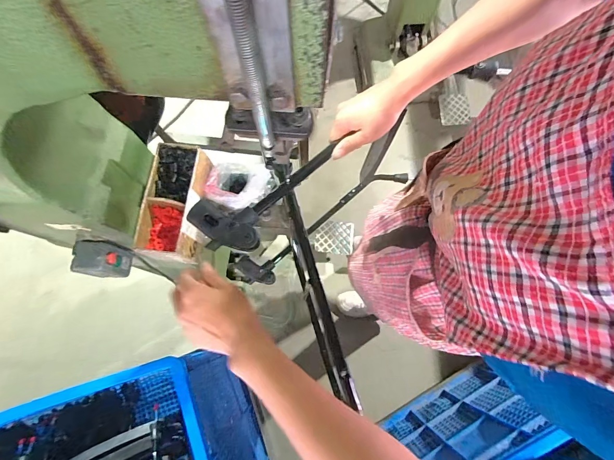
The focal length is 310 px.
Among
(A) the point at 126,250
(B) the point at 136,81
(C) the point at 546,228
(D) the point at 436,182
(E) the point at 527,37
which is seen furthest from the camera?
(A) the point at 126,250

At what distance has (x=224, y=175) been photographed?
2.110ft

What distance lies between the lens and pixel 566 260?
0.162m

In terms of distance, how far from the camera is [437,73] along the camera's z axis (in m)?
0.377

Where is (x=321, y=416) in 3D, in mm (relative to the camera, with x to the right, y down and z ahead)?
(13, 169, 285)

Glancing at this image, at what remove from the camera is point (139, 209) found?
1.702 feet

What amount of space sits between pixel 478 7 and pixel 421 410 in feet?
3.826

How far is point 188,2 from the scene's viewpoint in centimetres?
15.1

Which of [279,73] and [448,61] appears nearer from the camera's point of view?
[279,73]

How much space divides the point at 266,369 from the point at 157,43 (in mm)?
279

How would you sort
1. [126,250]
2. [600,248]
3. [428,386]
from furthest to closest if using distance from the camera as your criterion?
[428,386] → [126,250] → [600,248]

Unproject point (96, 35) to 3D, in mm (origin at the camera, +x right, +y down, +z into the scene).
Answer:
(-117, -108, 174)

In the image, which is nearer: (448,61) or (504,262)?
(504,262)

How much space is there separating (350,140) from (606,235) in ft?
1.064

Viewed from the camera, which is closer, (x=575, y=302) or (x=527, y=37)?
(x=575, y=302)

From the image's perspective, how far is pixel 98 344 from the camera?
1279mm

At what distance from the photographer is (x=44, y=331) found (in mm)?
1241

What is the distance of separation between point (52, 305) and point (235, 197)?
1.193 m

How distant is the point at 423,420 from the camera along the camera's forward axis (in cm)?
103.2

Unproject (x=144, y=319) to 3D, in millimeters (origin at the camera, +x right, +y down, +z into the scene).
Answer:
(-705, 389, 1361)

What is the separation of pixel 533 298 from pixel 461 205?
0.085 meters

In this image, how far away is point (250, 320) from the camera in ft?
1.122

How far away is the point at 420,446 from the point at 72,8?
1158 mm
